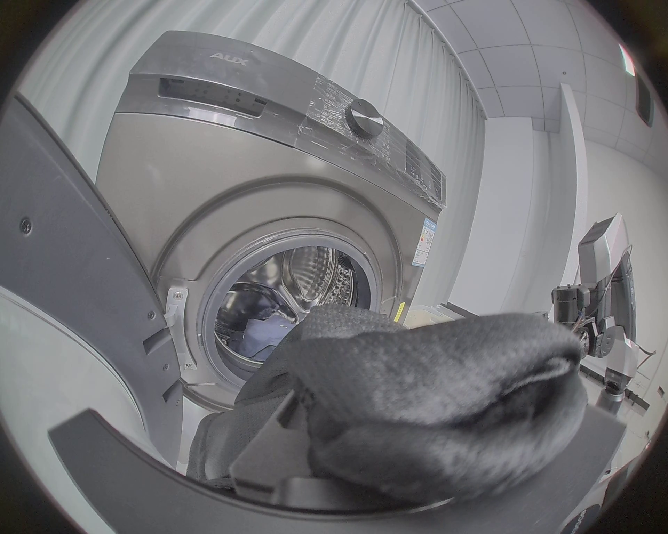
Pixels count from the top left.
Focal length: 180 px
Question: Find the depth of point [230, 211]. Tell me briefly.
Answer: I'd say 181mm.

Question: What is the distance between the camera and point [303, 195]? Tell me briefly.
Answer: Its depth is about 221mm.

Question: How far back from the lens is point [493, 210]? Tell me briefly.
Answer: The camera is 1799mm from point [493, 210].

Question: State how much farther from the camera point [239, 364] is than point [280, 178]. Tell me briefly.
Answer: Point [239, 364] is 108mm farther back.

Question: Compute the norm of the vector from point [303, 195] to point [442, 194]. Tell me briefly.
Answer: Approximately 332mm.

